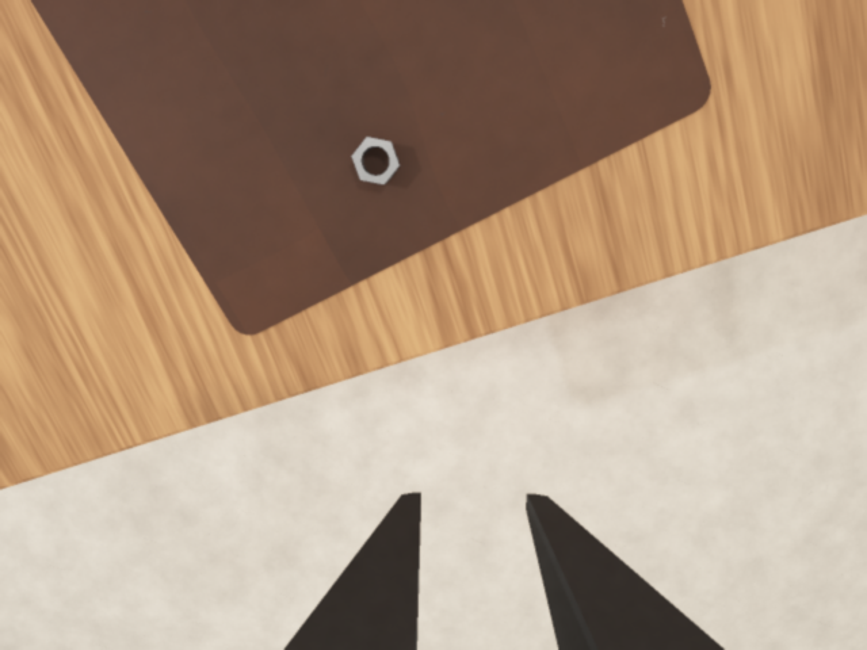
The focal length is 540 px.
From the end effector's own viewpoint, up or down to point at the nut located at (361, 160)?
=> up
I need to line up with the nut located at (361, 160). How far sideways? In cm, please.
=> left: 3.6
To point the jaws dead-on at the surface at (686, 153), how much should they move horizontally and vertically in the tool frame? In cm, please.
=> right: 9.2; up: 8.1
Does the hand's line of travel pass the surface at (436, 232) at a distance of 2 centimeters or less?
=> No
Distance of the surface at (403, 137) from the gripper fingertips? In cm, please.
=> 14.9
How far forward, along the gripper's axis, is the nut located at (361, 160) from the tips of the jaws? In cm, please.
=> 11.0
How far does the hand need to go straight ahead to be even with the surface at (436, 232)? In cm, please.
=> 11.9
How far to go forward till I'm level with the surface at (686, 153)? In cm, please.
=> 11.8
